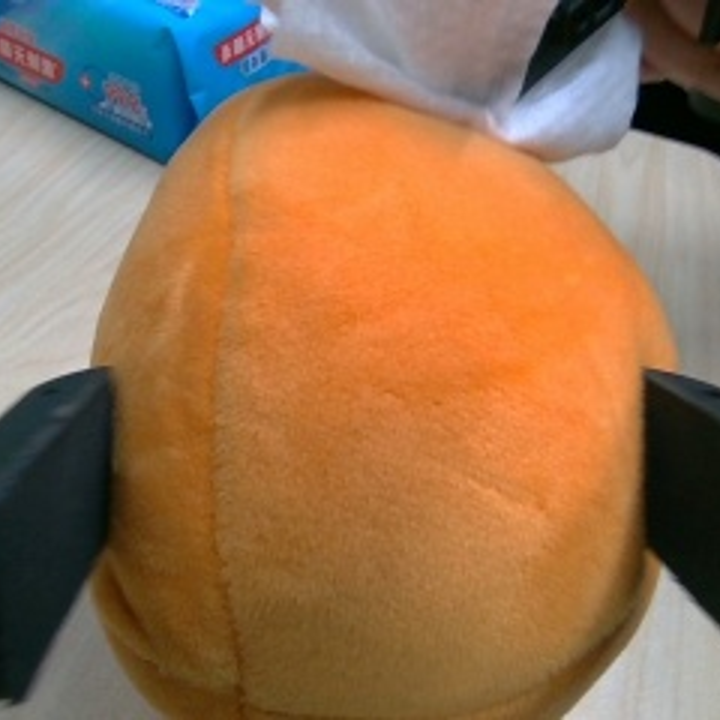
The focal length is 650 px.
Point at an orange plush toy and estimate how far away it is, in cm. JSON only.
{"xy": [385, 334], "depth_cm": 7.6}
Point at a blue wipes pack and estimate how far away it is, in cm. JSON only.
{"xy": [133, 64], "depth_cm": 27.1}
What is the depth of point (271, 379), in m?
0.075
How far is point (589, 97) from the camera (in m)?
0.117
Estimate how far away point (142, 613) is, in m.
0.079
